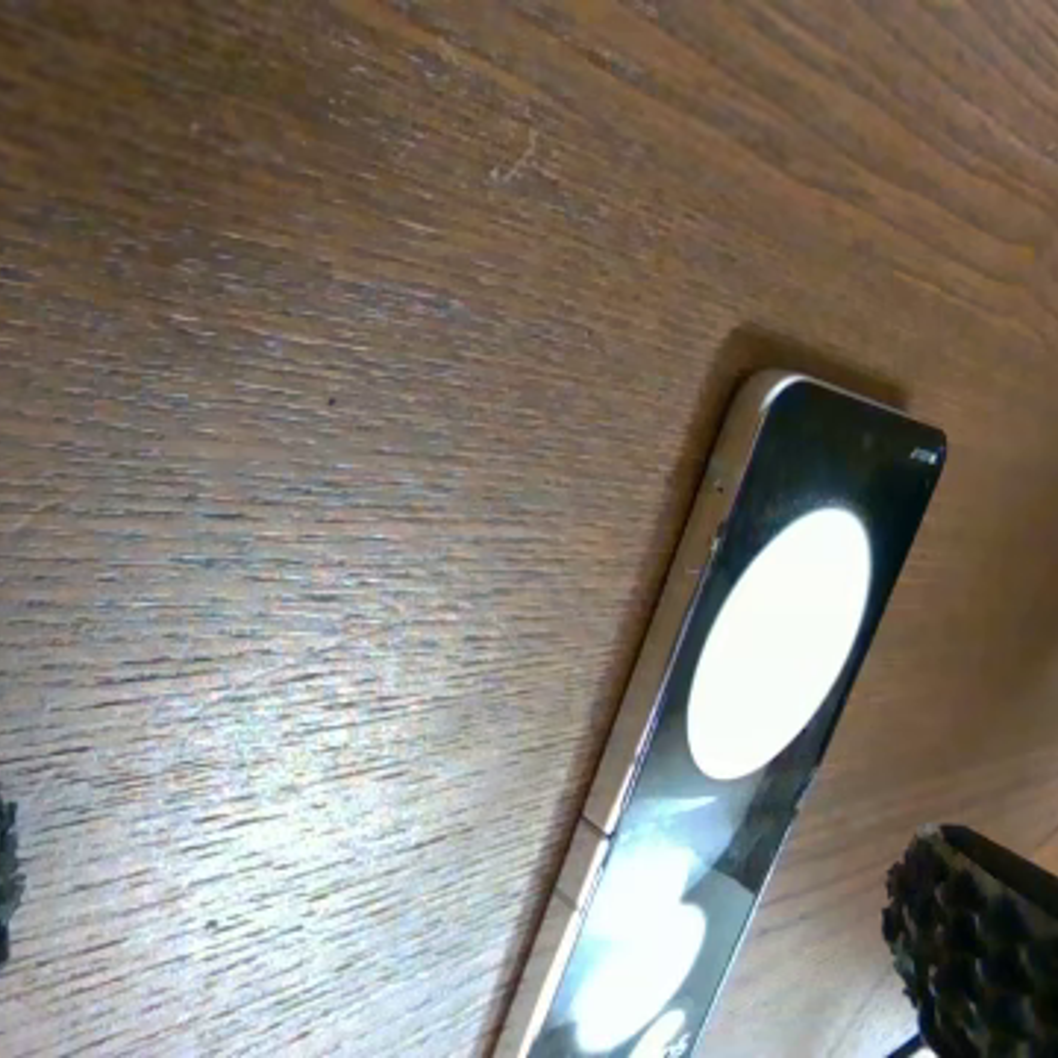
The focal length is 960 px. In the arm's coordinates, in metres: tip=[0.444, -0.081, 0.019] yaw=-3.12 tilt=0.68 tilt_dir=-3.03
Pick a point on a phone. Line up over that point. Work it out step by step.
Phone: pixel (818, 483)
Spot straight below the gripper: (298, 721)
Error right in the picture ≈ 0.097 m
Error up in the picture ≈ 0.013 m
Picture right, in the arm's axes = (cos(yaw), sin(yaw)) = (cos(-3.12), sin(-3.12)) = (-1.000, -0.022)
Picture up, in the arm's axes = (-sin(yaw), cos(yaw)) = (0.022, -1.000)
Move = error right * picture right + error up * picture up = 0.097 * (-1.000, -0.022) + 0.013 * (0.022, -1.000) = (-0.097, -0.015) m
Target = tip + move = (0.444, -0.081) + (-0.097, -0.015) = (0.347, -0.096) m
Length of the move = sqrt((-0.097)^2 + (-0.015)^2) = 0.098 m
Lined up to begin with (within 0.02 m)? 0.098 >= 0.02, so no
